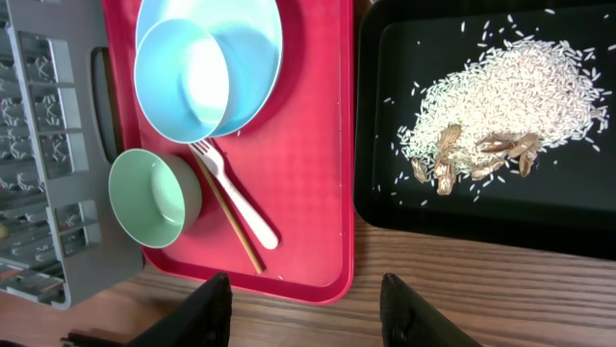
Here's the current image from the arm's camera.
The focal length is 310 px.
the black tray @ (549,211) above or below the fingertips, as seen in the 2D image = above
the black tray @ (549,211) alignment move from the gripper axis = 20.2cm right; 6.5cm down
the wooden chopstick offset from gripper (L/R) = 8.4cm left
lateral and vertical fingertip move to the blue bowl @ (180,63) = 14.4cm left; 3.8cm up
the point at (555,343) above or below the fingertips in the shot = below
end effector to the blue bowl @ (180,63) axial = 30.1cm
